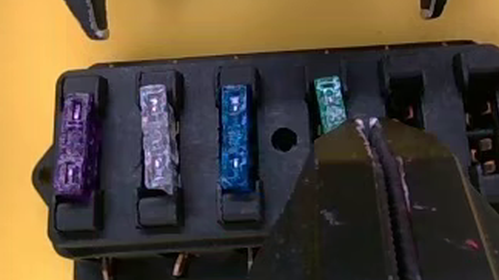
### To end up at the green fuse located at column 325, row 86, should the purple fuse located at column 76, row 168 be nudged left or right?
Right.

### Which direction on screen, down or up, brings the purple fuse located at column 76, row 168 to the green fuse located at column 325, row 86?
Up.

